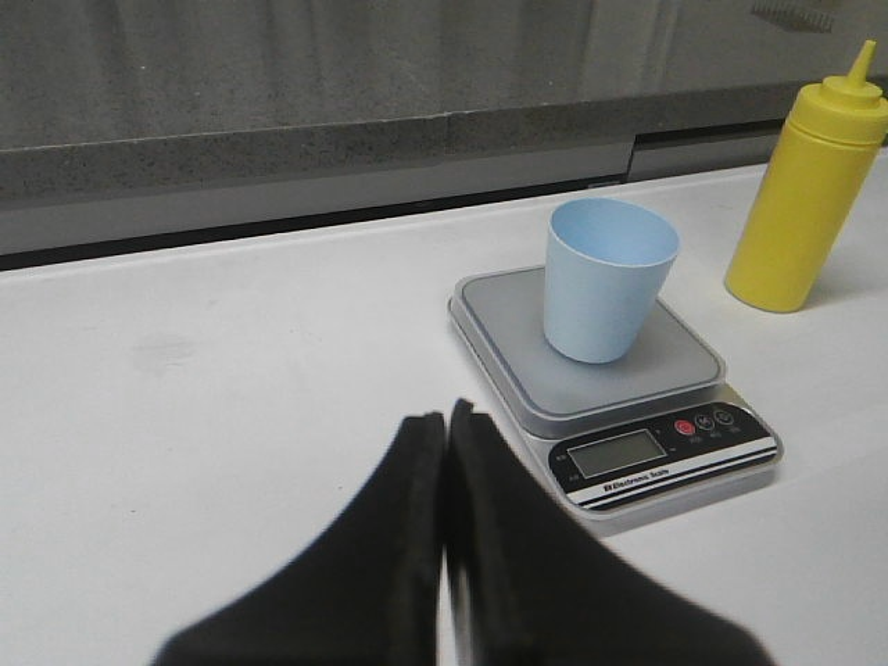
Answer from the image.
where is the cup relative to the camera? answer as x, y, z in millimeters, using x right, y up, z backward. 106, 33, -430
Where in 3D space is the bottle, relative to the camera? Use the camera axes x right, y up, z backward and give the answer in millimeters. 247, 109, -435
